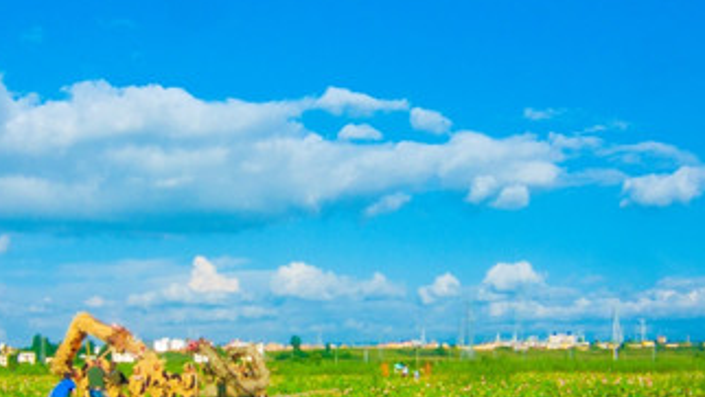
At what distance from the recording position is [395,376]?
23.9m

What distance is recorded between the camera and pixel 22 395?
1636cm

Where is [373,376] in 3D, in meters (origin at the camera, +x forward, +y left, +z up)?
(27.38, -0.67, -5.90)

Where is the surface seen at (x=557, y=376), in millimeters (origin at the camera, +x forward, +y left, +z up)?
(21774, -5203, -4595)

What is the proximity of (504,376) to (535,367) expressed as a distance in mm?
5645

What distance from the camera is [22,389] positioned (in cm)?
1896

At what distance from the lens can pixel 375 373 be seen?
1136 inches

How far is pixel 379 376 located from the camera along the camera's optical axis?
26085mm

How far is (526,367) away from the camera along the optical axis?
87.1 ft

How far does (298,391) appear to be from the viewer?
2153 cm

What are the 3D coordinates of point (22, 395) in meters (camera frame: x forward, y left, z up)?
(16.36, 6.84, -4.09)

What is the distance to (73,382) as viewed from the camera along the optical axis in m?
12.1

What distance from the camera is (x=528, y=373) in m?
22.9
